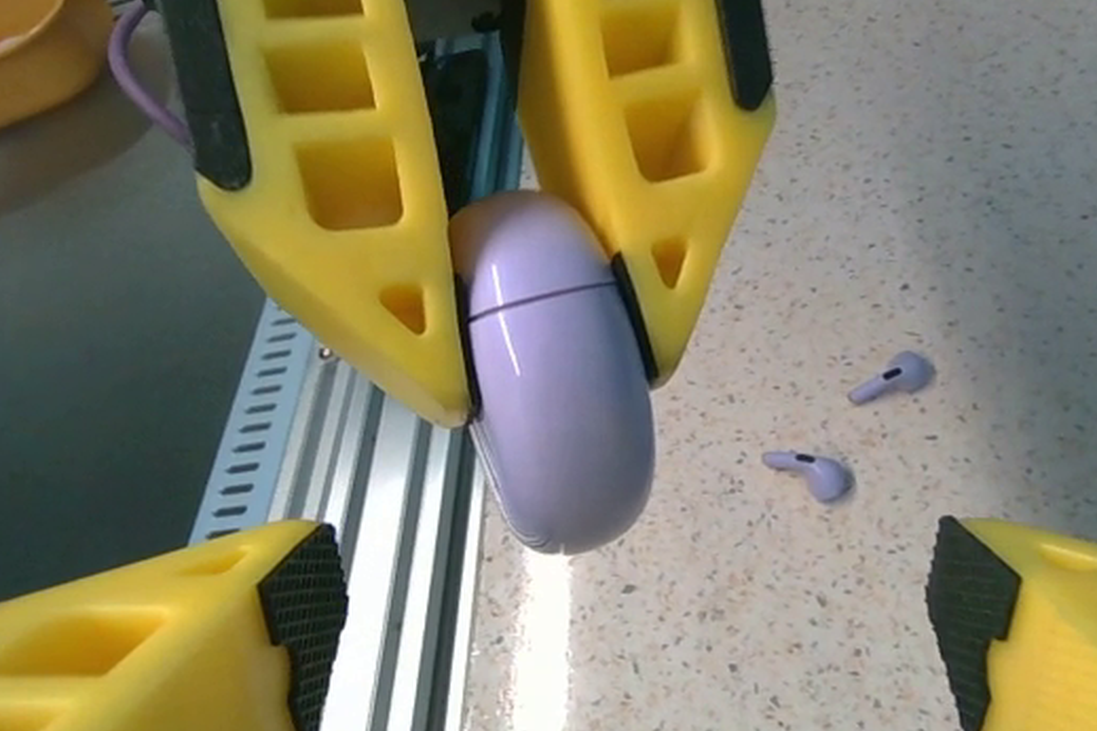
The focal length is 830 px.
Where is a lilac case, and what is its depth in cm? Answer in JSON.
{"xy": [561, 406], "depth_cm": 9.1}
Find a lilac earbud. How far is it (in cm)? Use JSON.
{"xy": [810, 474], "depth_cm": 31.8}
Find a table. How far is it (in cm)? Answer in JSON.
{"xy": [1043, 58], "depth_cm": 43.2}
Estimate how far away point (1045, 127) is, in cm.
40.3
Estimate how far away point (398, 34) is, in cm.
9.3
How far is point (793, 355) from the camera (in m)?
0.362
